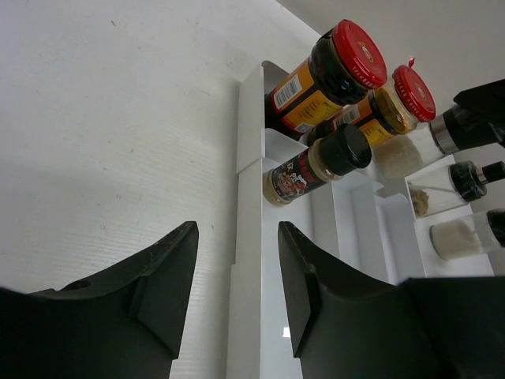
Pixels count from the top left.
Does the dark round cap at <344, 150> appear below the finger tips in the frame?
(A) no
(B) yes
A
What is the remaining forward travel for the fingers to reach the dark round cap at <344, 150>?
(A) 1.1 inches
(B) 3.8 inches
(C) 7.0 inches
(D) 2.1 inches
B
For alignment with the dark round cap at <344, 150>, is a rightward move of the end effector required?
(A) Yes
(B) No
A
